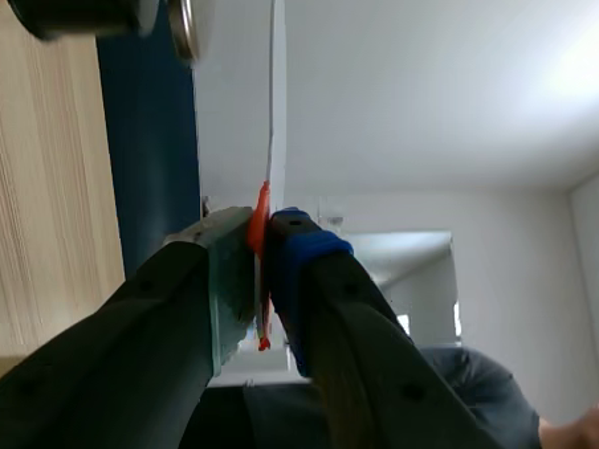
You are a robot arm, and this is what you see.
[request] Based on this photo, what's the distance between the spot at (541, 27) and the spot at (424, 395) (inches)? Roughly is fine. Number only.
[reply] 65
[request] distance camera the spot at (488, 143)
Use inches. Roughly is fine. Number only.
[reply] 85
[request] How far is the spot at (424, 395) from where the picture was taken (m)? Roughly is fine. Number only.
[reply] 0.06
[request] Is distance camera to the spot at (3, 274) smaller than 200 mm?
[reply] No.
